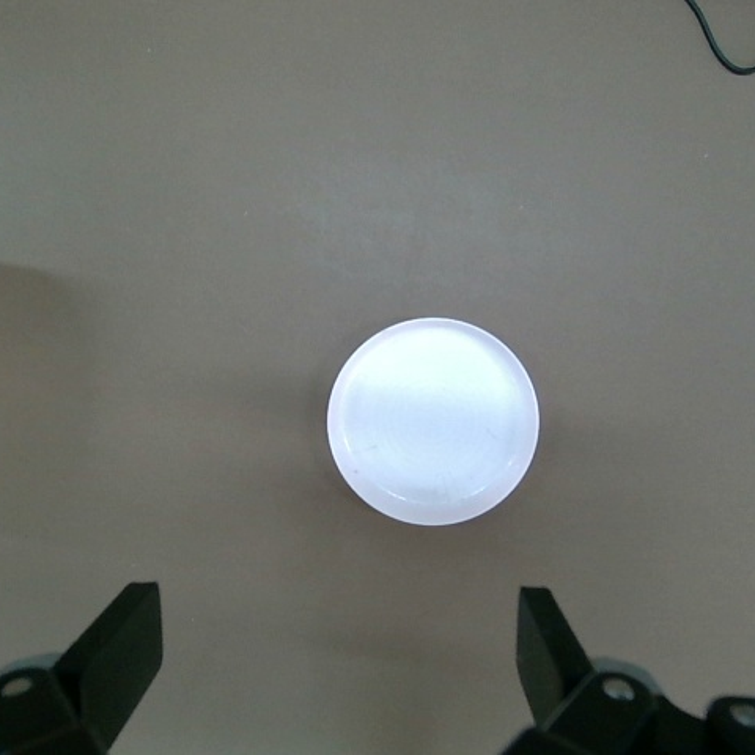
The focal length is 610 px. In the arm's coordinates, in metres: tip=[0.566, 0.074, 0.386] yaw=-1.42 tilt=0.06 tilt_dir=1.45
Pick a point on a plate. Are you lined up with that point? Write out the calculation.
Plate: at (433, 416)
Spot straight below the gripper: (396, 404)
Gap right in the picture ≈ 0.033 m
Gap up in the picture ≈ -0.010 m
Picture right, in the arm's axes = (cos(yaw), sin(yaw)) = (cos(-1.42), sin(-1.42)) = (0.150, -0.989)
Picture up, in the arm's axes = (-sin(yaw), cos(yaw)) = (0.989, 0.150)
Move = gap right × picture right + gap up × picture up = 0.033 × (0.150, -0.989) + (-0.010) × (0.989, 0.150) = (-0.005, -0.034) m
Target = tip + move = (0.566, 0.074) + (-0.005, -0.034) = (0.561, 0.040) m
Distance to move = √((-0.005)² + (-0.034)²) = 0.034 m
Lined up (within 0.02 m)? 0.034 ≥ 0.02, so no
